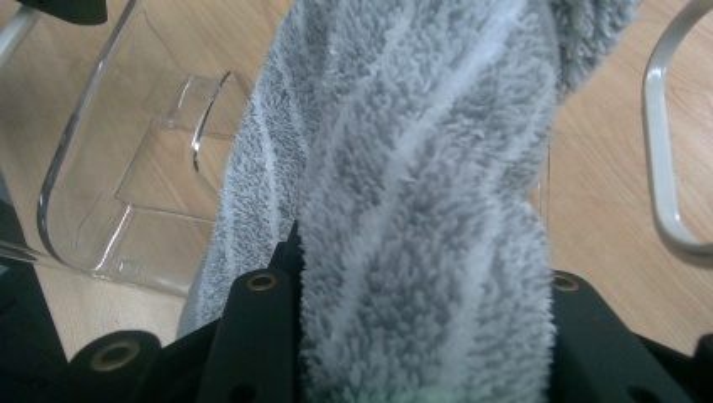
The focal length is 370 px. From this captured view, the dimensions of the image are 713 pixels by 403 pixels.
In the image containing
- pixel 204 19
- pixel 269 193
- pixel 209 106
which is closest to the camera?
pixel 269 193

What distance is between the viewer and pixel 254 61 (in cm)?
25.7

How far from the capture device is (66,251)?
212 mm

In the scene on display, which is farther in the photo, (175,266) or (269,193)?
(175,266)

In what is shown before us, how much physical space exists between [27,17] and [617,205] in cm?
28.7

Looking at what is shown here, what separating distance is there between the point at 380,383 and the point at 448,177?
36 mm

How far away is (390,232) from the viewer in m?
0.064

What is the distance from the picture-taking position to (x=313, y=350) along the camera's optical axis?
6.4 cm

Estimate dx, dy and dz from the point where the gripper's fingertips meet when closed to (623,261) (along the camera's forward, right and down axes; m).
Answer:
(0.084, 0.136, 0.026)

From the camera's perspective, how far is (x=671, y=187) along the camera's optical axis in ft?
0.691

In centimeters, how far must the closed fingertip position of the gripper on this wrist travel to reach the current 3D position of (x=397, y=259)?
5.0

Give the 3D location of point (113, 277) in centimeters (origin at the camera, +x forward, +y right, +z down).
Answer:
(20.5, -13.7, 4.4)

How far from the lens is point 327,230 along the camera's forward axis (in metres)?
0.070

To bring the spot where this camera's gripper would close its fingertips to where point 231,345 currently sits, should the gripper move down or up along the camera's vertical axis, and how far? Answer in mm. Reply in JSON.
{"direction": "down", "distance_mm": 17}

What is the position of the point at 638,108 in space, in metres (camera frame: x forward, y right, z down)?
(0.231, 0.180, -0.059)

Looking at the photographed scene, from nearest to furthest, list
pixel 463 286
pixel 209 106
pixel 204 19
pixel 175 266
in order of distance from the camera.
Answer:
pixel 463 286 < pixel 175 266 < pixel 209 106 < pixel 204 19

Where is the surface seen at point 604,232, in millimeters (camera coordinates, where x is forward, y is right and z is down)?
(203, 139, 18)

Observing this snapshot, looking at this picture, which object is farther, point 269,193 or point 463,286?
point 269,193

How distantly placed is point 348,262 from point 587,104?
236 millimetres

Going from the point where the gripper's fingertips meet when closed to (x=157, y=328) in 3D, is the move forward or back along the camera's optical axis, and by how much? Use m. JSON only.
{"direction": "forward", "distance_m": 0.082}

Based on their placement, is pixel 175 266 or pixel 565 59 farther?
pixel 175 266

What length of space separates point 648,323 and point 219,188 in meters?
0.245

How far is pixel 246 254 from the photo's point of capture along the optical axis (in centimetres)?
11.2

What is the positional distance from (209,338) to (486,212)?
5.7cm

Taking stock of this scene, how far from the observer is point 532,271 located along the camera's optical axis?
64mm

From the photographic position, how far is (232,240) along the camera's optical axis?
113 millimetres

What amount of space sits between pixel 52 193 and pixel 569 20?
279mm
